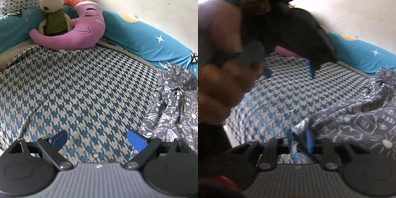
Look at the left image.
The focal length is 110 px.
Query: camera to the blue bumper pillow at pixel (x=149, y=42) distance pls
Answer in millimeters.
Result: 441 mm
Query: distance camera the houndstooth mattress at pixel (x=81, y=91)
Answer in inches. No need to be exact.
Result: 11 in
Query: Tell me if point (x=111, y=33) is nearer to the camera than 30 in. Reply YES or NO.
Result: YES
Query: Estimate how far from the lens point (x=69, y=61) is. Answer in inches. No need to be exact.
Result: 14 in
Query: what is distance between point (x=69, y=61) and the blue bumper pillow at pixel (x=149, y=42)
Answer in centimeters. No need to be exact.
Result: 37 cm
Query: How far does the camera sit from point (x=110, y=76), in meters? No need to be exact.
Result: 0.35 m
